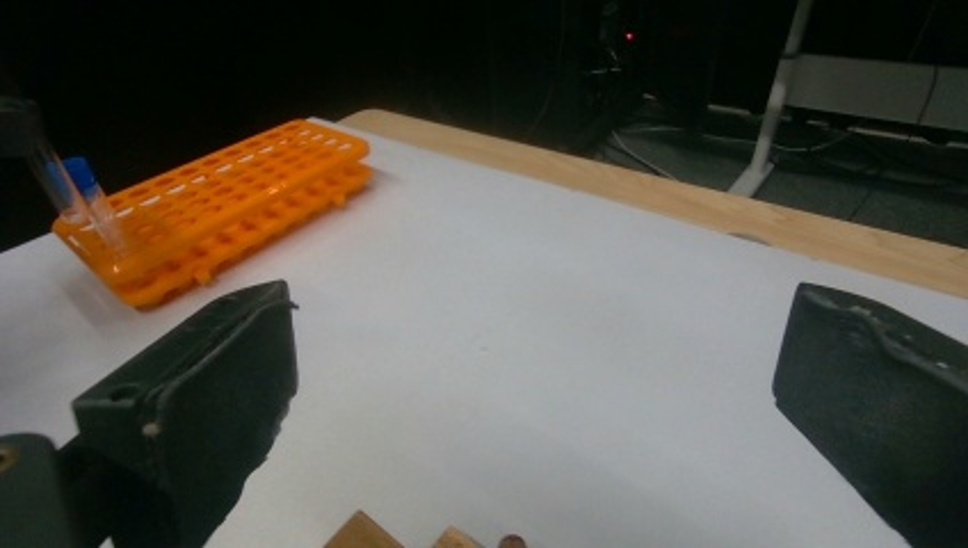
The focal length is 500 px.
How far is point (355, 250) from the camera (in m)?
0.417
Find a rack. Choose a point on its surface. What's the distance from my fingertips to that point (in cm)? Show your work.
Where the fingertips would meet: at (522, 302), depth ≈ 11.2 cm
Rack: at (229, 199), depth ≈ 40.5 cm
Ahead = object depth − fingertip depth = 40.5 − 11.2 = 29.3 cm
Right of the fingertips ≈ -21.7 cm
Down from the fingertips ≈ -6.7 cm
Total distance = √(ahead² + right² + down²) = √(29.3² + (-21.7)² + (-6.7)²) = 37.1 cm
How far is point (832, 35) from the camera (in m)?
1.459
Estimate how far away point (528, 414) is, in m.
0.278
